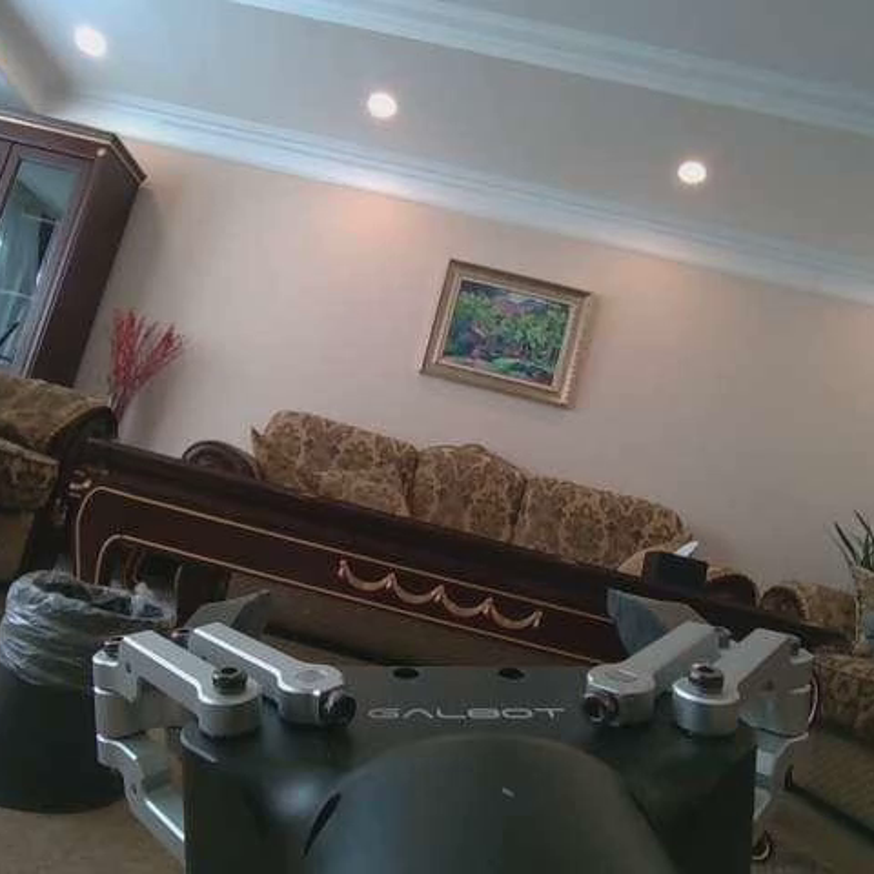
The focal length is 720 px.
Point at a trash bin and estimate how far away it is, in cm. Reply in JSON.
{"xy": [28, 760], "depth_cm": 92.5}
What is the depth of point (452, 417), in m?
3.76
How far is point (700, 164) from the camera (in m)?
3.36
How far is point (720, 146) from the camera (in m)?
3.21
